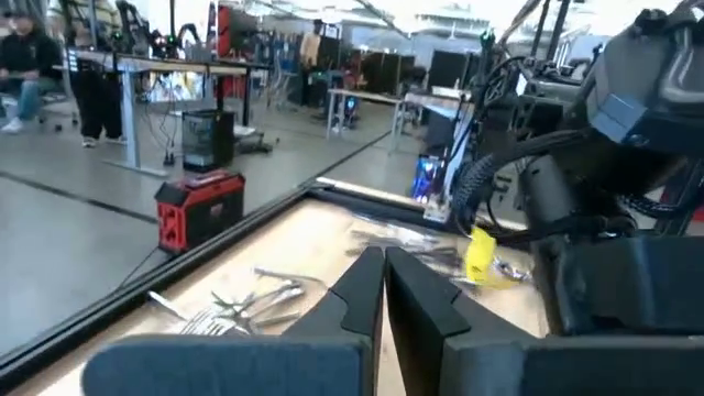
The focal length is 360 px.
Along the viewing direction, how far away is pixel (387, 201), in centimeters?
87 cm.
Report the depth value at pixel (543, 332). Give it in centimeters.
It's 49 cm away.
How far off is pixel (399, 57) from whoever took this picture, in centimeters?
Its depth is about 480 cm.
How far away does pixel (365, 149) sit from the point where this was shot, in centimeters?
Around 457 cm.
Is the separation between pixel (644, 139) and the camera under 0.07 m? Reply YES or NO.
NO
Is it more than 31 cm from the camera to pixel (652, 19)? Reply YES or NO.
NO
